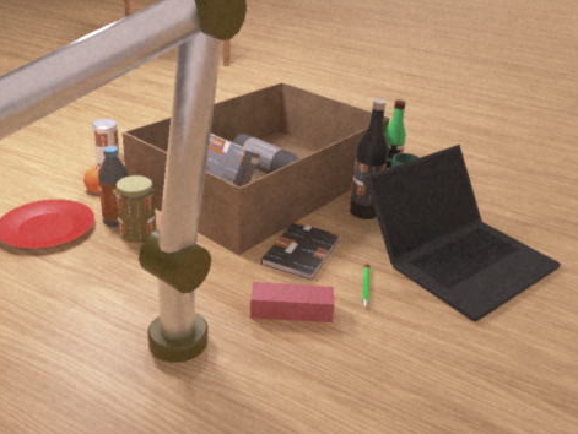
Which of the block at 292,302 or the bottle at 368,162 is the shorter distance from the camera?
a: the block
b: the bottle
a
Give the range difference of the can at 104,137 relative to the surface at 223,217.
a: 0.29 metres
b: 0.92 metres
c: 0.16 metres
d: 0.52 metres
a
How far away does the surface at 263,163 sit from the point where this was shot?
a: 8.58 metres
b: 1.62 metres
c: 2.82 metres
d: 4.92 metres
b
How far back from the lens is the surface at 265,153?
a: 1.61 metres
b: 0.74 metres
a
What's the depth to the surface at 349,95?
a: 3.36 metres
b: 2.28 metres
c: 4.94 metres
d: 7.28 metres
b
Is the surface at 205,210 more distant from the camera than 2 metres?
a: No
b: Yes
a
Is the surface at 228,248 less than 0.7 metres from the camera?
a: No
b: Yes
a
